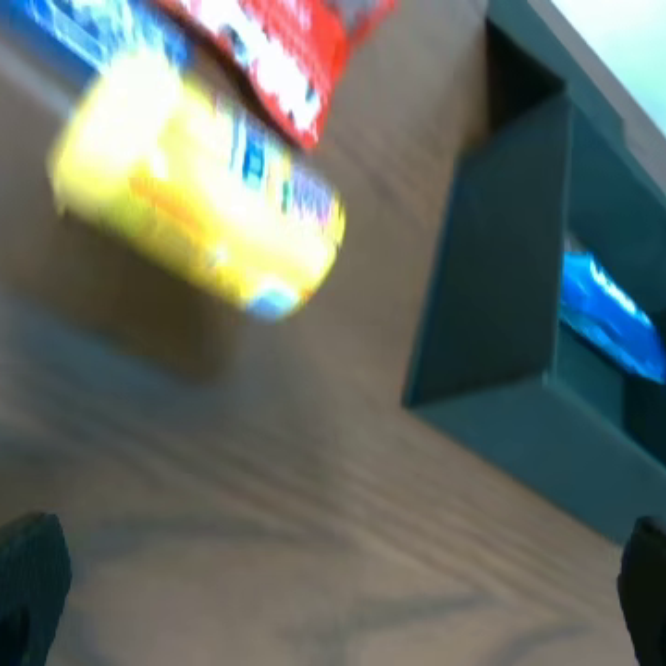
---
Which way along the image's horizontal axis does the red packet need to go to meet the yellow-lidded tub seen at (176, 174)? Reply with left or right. left
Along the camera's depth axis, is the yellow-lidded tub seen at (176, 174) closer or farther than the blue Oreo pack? closer
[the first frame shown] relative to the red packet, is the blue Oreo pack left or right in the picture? right
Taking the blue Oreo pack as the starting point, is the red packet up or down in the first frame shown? up
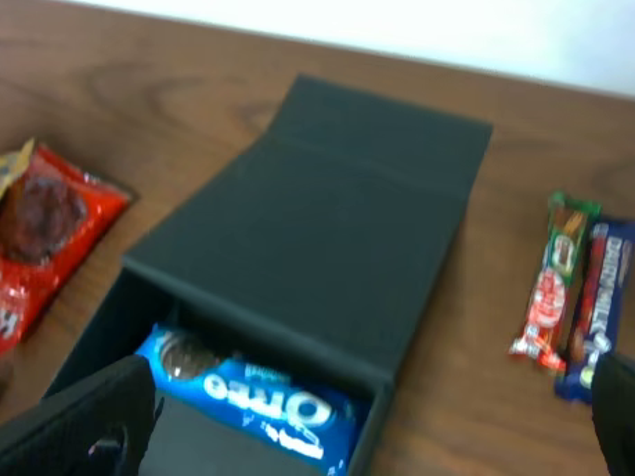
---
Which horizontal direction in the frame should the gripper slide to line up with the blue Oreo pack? left
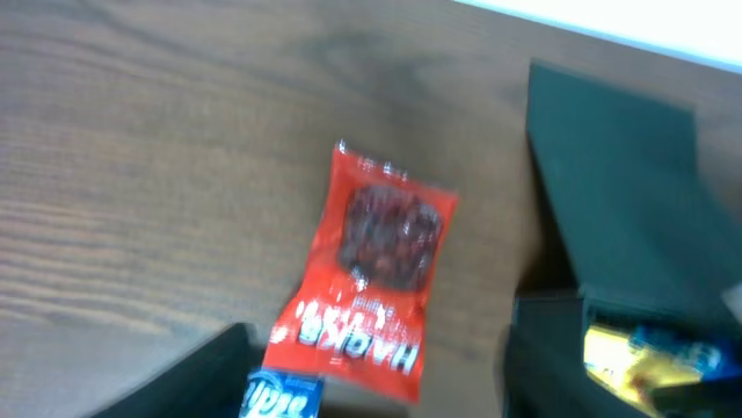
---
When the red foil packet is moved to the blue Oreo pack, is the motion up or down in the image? down
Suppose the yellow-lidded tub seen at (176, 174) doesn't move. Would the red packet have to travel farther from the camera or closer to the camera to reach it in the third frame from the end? closer
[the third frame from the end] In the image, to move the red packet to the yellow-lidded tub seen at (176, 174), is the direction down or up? down
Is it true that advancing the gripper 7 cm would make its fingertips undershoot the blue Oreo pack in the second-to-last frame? yes
